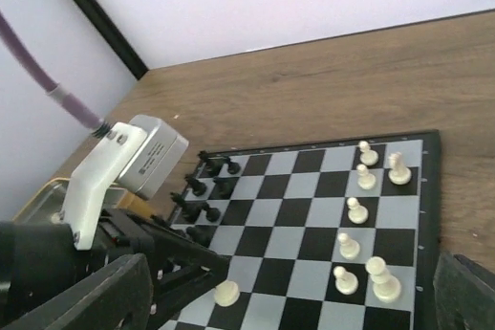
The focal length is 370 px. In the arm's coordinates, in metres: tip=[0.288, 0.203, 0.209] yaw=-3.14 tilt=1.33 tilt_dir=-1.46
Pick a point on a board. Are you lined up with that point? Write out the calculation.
Board: pixel (289, 324)
Where the gripper would land, going straight down: below the image
Offset right in the image: about -0.077 m
Offset up in the image: about 0.074 m
Image right, in the arm's axes = (cos(yaw), sin(yaw)) = (cos(-3.14), sin(-3.14)) = (-1.000, -0.002)
Image up, in the arm's axes = (-sin(yaw), cos(yaw)) = (0.002, -1.000)
Move = offset right * image right + offset up * image up = -0.077 * (-1.000, -0.002) + 0.074 * (0.002, -1.000) = (0.077, -0.074) m
Goal = tip + move = (0.288, 0.203) + (0.077, -0.074) = (0.365, 0.129) m
Distance to move = sqrt(0.077^2 + (-0.074)^2) = 0.107 m
Lined up (within 0.02 m)? 0.107 >= 0.02, so no
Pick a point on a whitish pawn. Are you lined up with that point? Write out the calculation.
Whitish pawn: pixel (369, 157)
Where the gripper would land, going straight down: below the image
Offset right in the image: about 0.008 m
Offset up in the image: about 0.210 m
Image right, in the arm's axes = (cos(yaw), sin(yaw)) = (cos(-3.14), sin(-3.14)) = (-1.000, -0.002)
Image up, in the arm's axes = (-sin(yaw), cos(yaw)) = (0.002, -1.000)
Move = offset right * image right + offset up * image up = 0.008 * (-1.000, -0.002) + 0.210 * (0.002, -1.000) = (-0.008, -0.210) m
Goal = tip + move = (0.288, 0.203) + (-0.008, -0.210) = (0.280, -0.007) m
Distance to move = sqrt((-0.008)^2 + (-0.210)^2) = 0.210 m
Lined up (within 0.02 m)? 0.210 >= 0.02, so no
